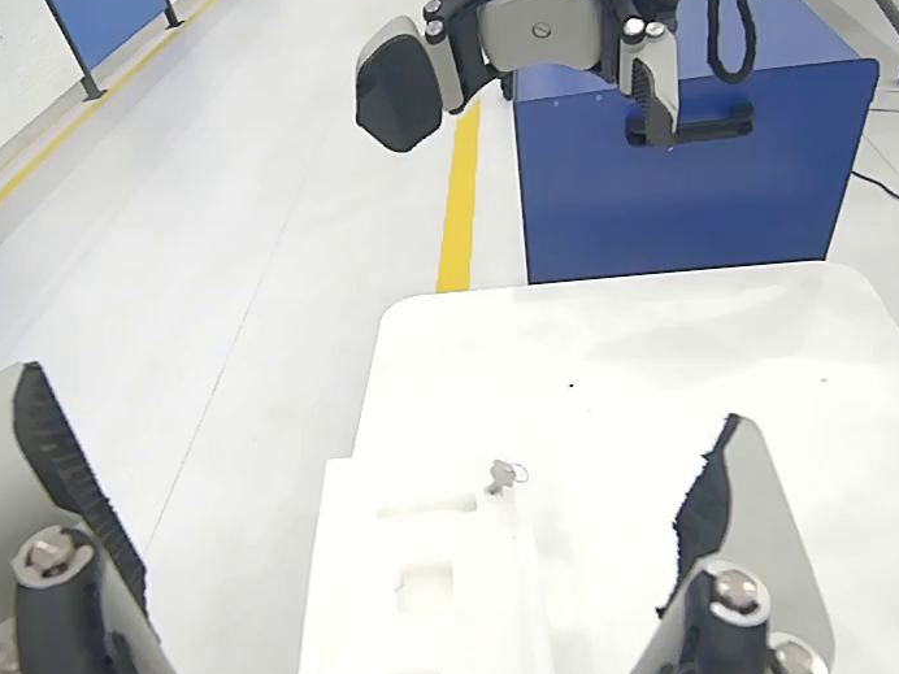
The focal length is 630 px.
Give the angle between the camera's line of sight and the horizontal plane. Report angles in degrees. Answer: 39
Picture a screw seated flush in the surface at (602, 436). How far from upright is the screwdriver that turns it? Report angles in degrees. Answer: 0
